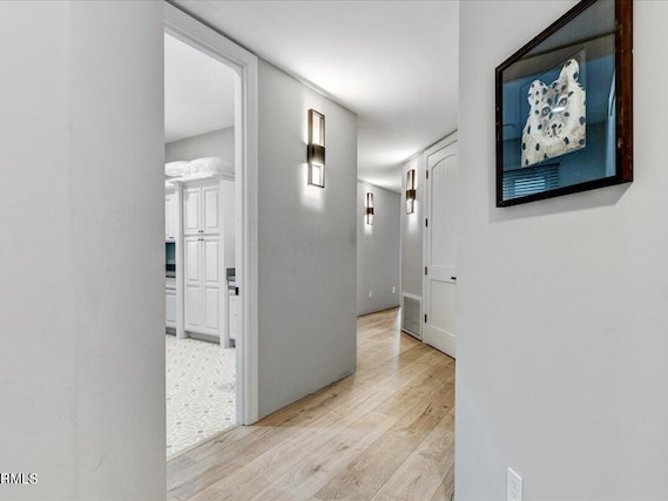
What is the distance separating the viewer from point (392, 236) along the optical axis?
7820 mm

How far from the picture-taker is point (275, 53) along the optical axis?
2.49m

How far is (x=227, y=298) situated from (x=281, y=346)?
170 cm

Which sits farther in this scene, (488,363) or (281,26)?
(281,26)

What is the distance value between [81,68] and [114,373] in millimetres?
665

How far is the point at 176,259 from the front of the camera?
4.55 m

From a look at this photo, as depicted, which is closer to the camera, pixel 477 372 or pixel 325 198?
pixel 477 372

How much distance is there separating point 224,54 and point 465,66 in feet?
4.97

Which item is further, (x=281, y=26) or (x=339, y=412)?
(x=339, y=412)

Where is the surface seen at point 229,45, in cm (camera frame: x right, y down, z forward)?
(-65, -128, 231)

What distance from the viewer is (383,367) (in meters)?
3.68

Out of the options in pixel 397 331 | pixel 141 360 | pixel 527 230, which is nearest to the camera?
pixel 141 360

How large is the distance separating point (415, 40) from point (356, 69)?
1.67 feet

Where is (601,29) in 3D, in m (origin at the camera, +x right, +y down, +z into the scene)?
(0.64, -0.53, 0.90)

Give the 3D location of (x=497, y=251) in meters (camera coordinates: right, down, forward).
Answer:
(0.58, 0.00, 1.33)

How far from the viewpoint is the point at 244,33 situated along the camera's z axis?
2.26 metres

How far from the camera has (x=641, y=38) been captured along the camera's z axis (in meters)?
0.82

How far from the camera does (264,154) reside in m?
2.59

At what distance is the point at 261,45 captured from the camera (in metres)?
2.39

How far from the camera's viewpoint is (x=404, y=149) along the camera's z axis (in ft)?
16.1

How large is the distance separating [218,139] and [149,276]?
3.89 metres

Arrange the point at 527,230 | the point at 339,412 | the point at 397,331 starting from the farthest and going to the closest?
the point at 397,331 → the point at 339,412 → the point at 527,230

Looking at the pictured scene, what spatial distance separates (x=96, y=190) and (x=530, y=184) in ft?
3.80
